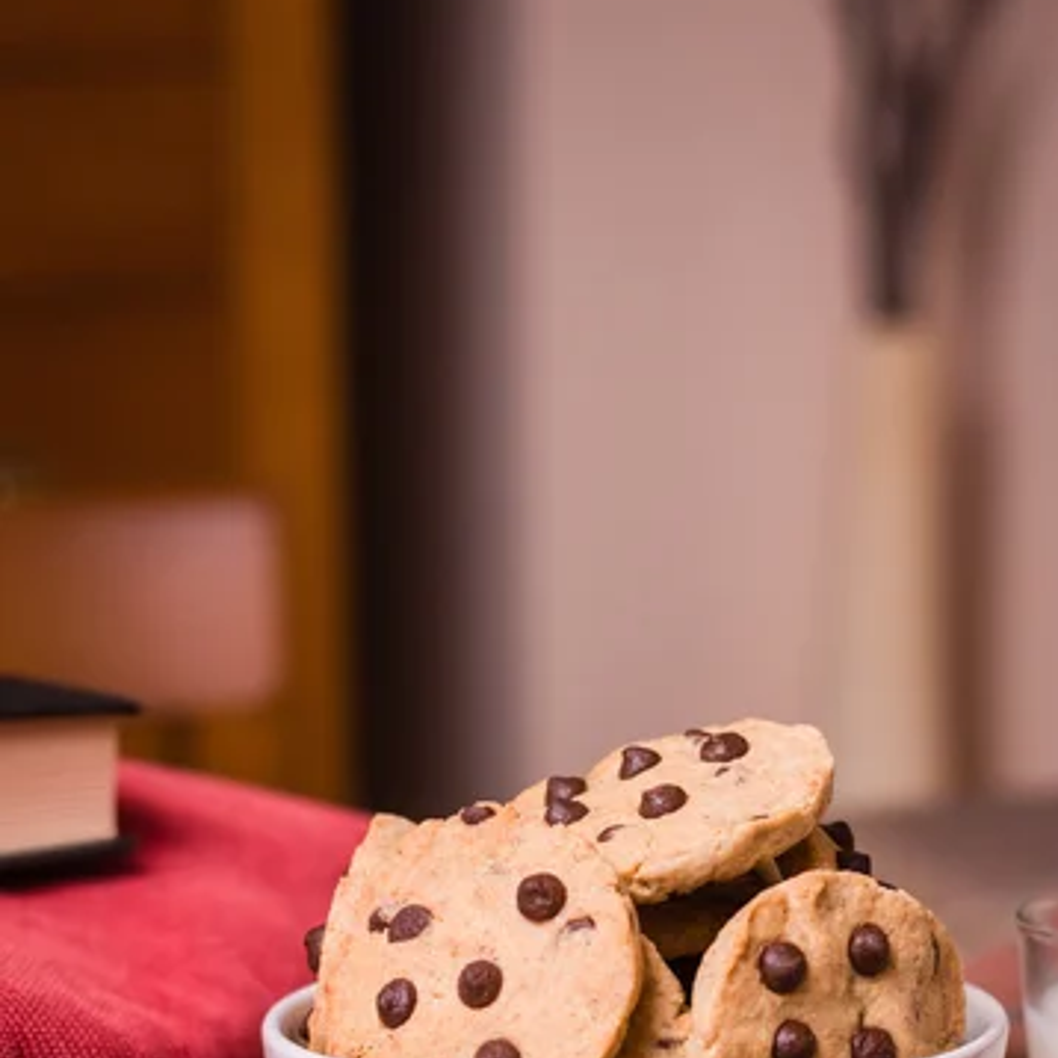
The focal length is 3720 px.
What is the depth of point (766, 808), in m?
0.683
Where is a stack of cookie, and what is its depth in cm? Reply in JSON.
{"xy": [633, 929], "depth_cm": 67.1}
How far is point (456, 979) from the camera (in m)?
0.683
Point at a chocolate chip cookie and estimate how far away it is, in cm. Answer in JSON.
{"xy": [480, 953], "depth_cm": 68.3}
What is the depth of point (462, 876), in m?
0.697
